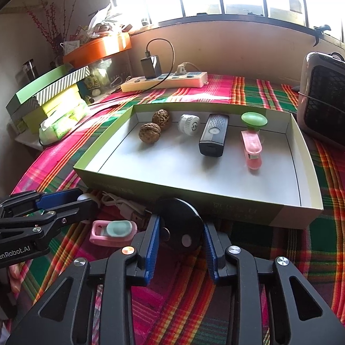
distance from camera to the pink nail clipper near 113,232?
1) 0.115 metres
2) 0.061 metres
1

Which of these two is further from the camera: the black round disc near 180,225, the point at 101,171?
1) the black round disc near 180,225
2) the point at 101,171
2

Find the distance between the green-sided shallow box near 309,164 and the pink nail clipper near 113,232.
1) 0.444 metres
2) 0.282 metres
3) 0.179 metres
3

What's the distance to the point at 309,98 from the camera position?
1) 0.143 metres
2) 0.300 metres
1

